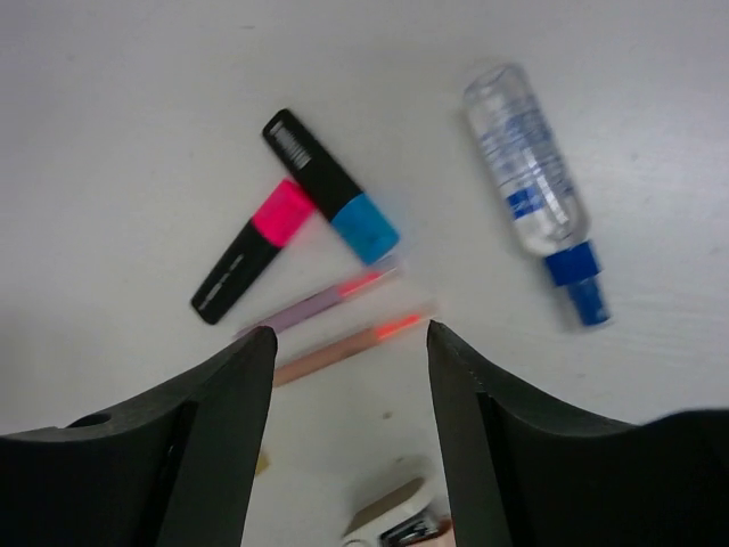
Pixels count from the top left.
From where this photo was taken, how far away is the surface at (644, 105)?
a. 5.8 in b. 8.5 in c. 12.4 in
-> b. 8.5 in
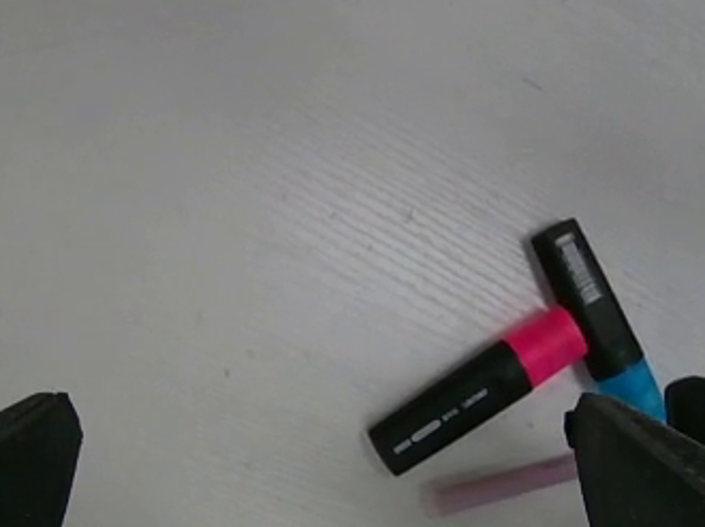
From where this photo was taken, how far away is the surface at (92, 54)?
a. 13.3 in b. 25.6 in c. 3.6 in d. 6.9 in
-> a. 13.3 in
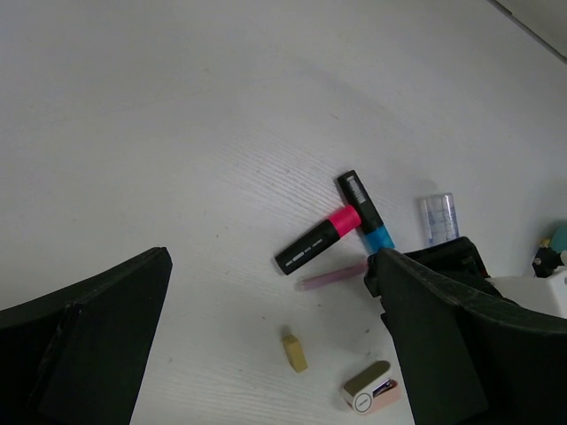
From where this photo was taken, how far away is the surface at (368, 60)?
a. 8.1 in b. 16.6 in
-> b. 16.6 in
